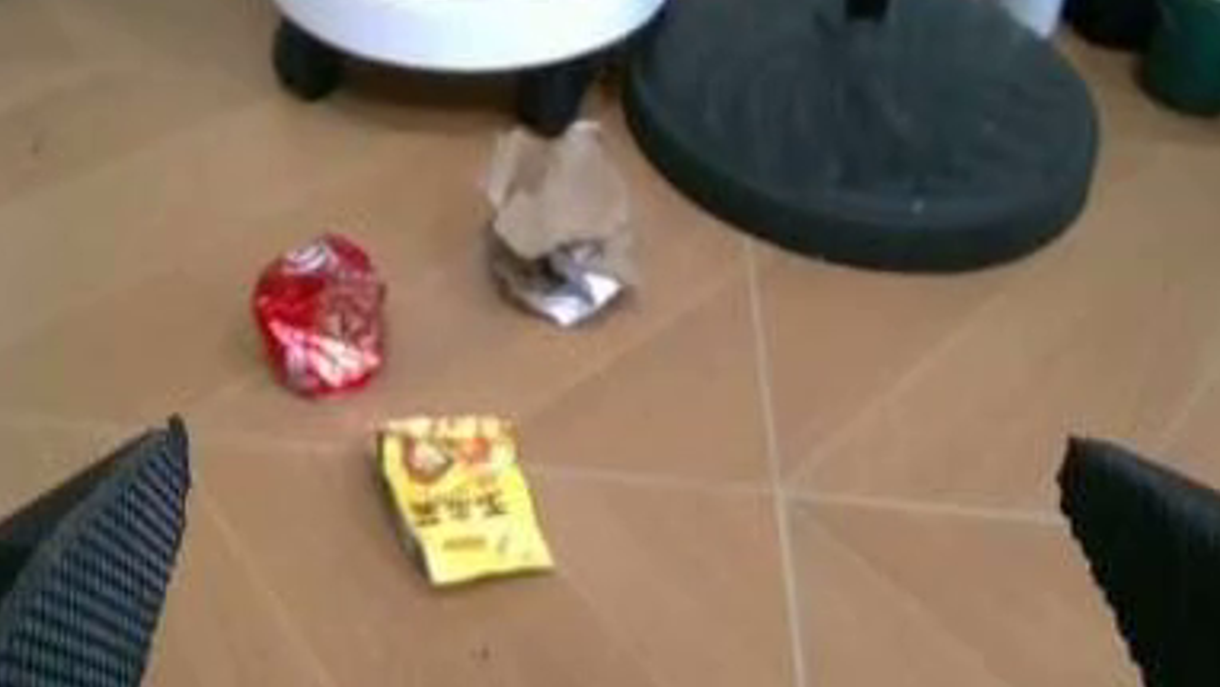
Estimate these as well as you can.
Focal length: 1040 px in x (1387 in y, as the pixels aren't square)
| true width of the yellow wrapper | 8.4 centimeters |
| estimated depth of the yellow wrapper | 62.7 centimeters |
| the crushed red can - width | 8.4 centimeters |
